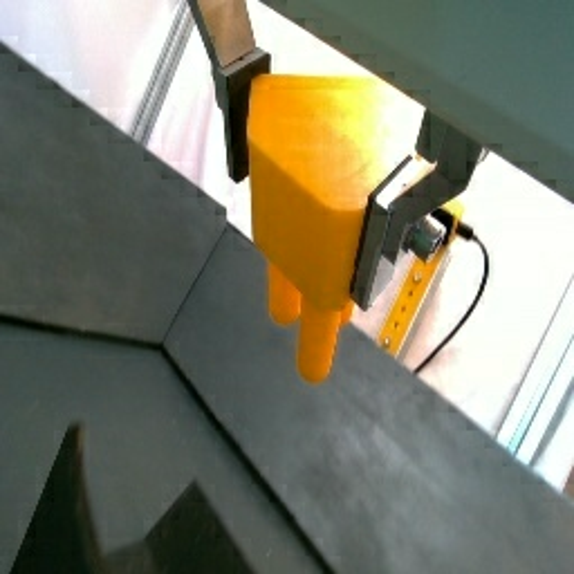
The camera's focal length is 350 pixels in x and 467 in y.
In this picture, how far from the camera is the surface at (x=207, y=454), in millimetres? 344 mm.
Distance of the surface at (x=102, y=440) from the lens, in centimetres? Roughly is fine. 27 cm.
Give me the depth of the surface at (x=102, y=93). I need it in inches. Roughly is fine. 35 in.
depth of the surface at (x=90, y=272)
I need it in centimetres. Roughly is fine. 38 cm.
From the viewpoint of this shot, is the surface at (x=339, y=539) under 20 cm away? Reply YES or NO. NO.
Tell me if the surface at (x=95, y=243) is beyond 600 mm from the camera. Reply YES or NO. NO.
